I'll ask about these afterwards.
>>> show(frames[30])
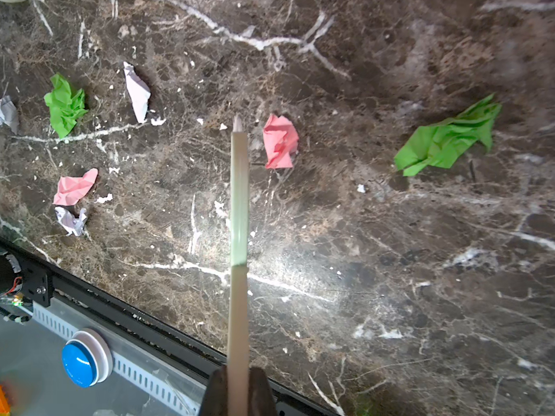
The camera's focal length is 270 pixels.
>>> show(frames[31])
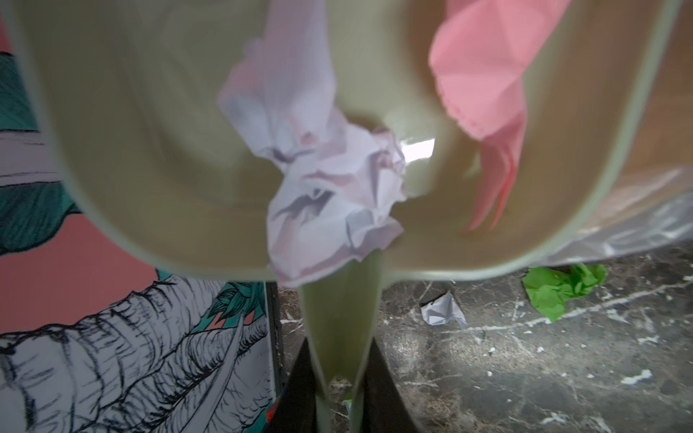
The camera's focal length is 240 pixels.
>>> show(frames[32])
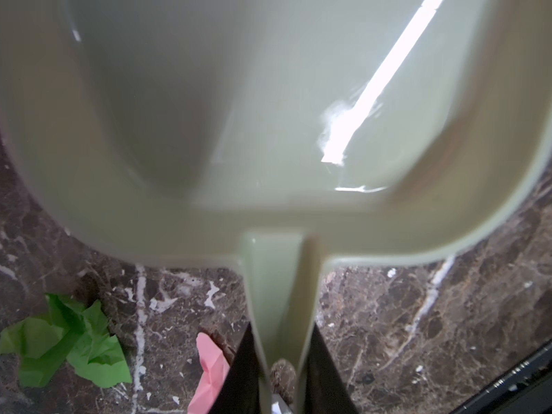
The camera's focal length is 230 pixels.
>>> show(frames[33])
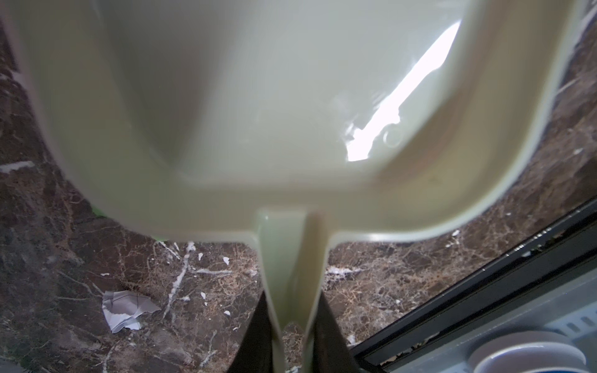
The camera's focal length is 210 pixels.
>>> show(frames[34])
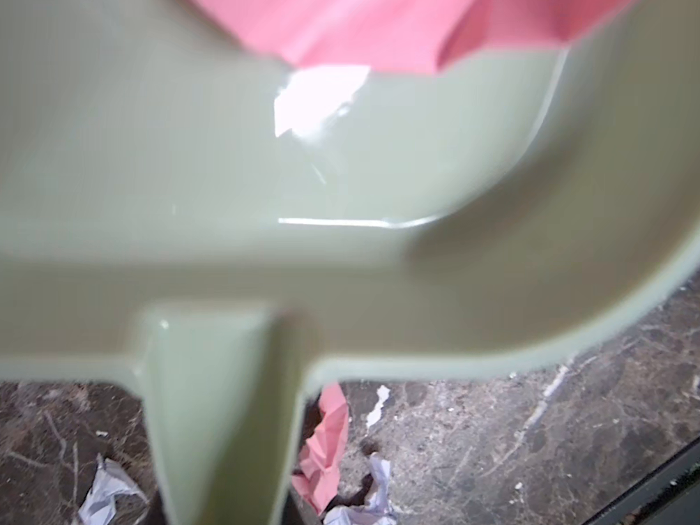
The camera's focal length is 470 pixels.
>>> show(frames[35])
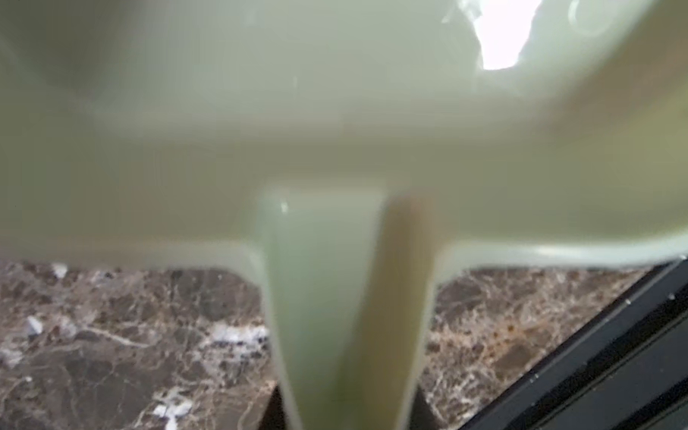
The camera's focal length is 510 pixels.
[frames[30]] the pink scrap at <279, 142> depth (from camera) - 260 millimetres.
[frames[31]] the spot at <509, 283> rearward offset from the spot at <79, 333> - 98 millimetres.
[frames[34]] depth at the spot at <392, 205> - 73 millimetres.
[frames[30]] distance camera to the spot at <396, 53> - 243 millimetres.
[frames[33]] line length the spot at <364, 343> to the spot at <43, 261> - 329 millimetres.
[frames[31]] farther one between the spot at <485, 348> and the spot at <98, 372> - The spot at <485, 348>.
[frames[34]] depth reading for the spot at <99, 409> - 342 millimetres.
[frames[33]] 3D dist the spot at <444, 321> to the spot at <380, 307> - 61 millimetres.
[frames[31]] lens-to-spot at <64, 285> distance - 222 millimetres.
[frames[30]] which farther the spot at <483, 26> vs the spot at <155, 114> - The spot at <155, 114>.
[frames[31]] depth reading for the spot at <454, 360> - 345 millimetres.
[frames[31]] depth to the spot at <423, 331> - 358 millimetres.
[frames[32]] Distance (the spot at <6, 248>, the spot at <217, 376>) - 159 millimetres.
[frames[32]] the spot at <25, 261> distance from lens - 160 millimetres.
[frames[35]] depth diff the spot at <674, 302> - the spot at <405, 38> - 73 millimetres.
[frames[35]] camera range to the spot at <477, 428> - 189 millimetres.
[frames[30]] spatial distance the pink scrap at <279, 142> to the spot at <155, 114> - 158 millimetres.
